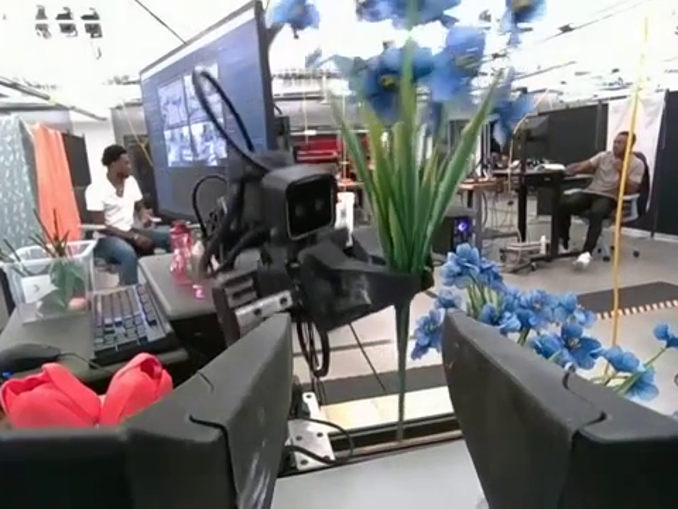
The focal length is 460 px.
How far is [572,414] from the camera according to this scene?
0.062 m

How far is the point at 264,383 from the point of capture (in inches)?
2.90

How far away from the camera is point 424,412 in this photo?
71.2 cm

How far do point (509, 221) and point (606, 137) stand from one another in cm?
123.8

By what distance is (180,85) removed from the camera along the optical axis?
3.543 ft

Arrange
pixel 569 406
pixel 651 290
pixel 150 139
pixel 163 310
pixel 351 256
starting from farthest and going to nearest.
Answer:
1. pixel 651 290
2. pixel 150 139
3. pixel 163 310
4. pixel 351 256
5. pixel 569 406

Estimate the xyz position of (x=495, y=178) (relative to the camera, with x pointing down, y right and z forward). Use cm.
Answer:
(-77.2, 158.8, 469.5)

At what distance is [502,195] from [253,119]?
438.1 centimetres

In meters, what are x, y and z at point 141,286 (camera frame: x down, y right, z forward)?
(0.083, -0.515, 1.170)

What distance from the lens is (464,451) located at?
24.18 inches

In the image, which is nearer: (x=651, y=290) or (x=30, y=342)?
(x=30, y=342)

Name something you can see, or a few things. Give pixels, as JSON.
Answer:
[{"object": "blue flower stem", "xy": [408, 156]}]

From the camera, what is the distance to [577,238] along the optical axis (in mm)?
4520

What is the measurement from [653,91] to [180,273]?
559.0 cm

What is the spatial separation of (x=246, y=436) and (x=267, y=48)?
0.829 metres

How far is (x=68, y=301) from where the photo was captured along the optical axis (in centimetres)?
107.2

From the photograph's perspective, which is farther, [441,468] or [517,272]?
[517,272]

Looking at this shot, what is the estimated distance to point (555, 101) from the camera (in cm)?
484.7
